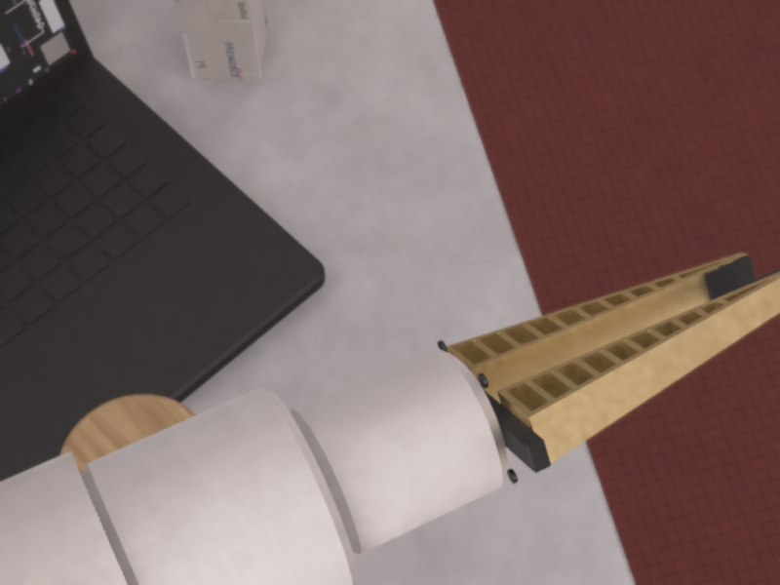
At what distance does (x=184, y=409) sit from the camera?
0.649m

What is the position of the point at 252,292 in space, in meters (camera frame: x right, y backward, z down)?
(-0.074, -0.803, 0.000)

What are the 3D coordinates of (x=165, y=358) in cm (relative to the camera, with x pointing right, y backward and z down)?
(-11.8, -78.4, 3.4)

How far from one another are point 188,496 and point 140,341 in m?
0.359

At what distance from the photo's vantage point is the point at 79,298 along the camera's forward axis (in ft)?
2.636

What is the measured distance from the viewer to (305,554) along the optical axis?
44.4 centimetres

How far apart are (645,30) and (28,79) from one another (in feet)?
3.386

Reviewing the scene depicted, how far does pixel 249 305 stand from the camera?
2.621ft

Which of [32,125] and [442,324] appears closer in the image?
[442,324]

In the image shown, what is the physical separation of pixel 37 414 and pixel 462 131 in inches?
11.40

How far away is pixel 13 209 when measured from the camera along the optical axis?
83.4cm

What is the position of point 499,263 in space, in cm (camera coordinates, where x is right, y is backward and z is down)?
(6.0, -82.2, -1.6)

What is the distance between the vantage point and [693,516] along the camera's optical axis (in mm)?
1443

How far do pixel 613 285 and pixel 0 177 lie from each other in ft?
2.829

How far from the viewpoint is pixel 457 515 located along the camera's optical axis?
2.458 feet

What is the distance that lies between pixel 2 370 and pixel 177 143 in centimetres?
16.5

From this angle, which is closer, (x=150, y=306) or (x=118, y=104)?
(x=150, y=306)

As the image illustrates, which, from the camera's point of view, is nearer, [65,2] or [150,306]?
[150,306]

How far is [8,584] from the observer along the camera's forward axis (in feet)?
1.382

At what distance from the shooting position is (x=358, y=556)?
0.740 metres

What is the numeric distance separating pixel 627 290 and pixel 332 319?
0.305 m
